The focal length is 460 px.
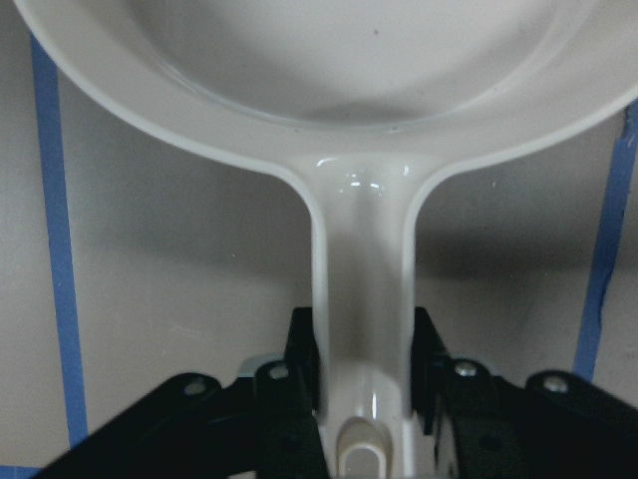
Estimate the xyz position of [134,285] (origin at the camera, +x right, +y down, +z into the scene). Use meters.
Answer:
(-0.086, 0.021, 0.208)

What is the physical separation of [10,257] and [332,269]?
0.158 meters

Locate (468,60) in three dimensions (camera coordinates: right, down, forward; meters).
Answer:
(0.055, -0.067, 0.174)

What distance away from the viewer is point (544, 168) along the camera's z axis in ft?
0.649

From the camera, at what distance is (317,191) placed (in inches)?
5.51

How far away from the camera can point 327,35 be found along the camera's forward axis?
0.173 m

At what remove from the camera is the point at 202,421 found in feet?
0.307

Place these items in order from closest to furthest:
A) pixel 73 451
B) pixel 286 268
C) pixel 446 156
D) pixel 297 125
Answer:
pixel 73 451 < pixel 446 156 < pixel 297 125 < pixel 286 268

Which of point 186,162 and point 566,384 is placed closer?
point 566,384

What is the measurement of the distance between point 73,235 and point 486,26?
0.192 m

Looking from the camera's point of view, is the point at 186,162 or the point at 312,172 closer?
the point at 312,172

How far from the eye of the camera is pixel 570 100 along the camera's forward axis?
5.49 inches

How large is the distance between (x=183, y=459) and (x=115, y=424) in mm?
15

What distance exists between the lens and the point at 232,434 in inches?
3.86

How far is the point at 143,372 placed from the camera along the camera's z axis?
0.214m

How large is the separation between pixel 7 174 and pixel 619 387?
0.292 m

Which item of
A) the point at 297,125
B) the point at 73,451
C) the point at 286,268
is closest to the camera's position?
the point at 73,451

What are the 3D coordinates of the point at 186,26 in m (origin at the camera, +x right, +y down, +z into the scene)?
(-0.049, -0.077, 0.167)

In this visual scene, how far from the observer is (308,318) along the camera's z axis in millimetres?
140

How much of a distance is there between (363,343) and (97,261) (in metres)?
0.131

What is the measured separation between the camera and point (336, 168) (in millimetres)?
145

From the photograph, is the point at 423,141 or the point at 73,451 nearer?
the point at 73,451

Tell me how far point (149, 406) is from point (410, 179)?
0.094 m
